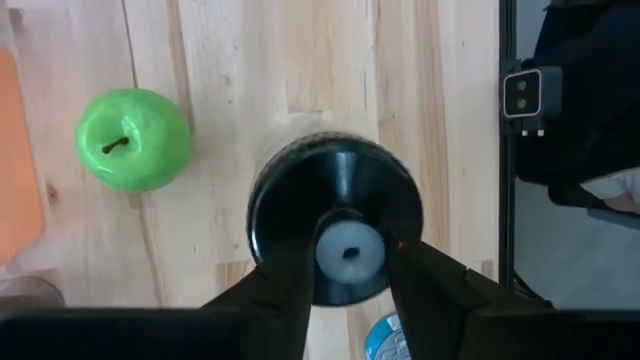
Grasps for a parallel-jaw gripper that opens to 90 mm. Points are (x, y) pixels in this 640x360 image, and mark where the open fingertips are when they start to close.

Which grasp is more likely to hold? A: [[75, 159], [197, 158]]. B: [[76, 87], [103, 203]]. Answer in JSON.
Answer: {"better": "A", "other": "slips"}

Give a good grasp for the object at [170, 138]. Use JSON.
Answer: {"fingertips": [[134, 81], [145, 198]]}

